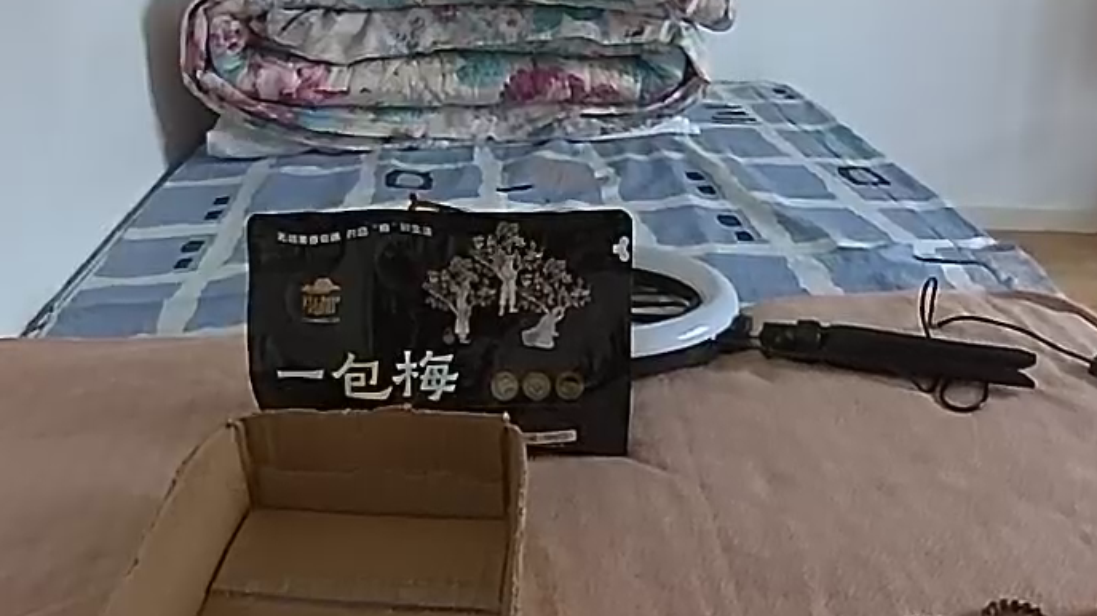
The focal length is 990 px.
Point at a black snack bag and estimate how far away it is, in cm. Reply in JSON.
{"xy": [366, 305], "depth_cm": 58.7}
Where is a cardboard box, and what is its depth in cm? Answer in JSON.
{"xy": [323, 578], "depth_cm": 49.6}
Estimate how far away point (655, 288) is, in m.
0.854
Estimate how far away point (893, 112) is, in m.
1.882
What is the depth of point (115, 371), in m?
0.691
